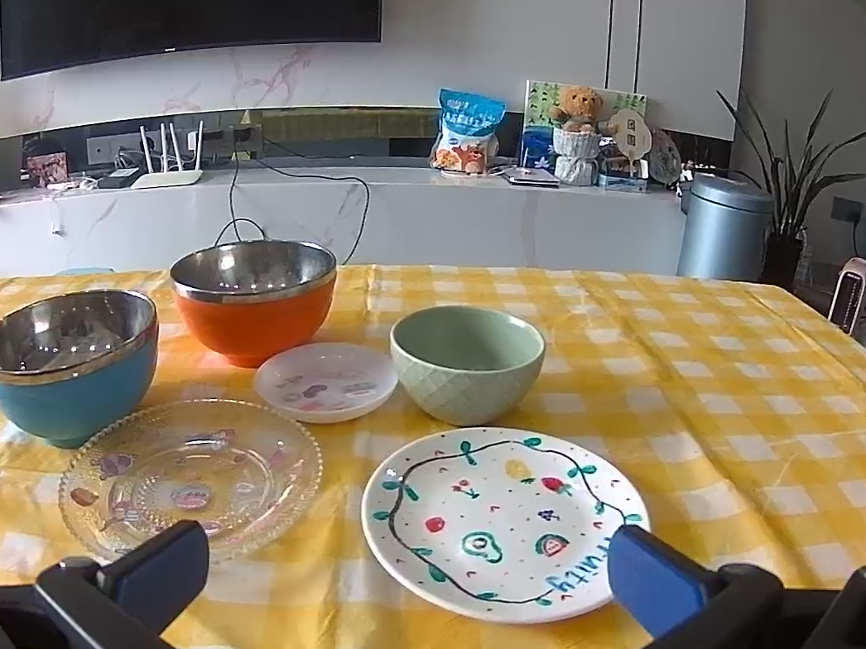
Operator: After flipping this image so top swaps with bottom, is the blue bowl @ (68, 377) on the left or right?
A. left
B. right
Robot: A.
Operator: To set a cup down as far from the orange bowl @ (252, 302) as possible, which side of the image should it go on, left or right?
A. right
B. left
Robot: A.
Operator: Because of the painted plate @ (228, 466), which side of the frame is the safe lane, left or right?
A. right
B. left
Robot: A.
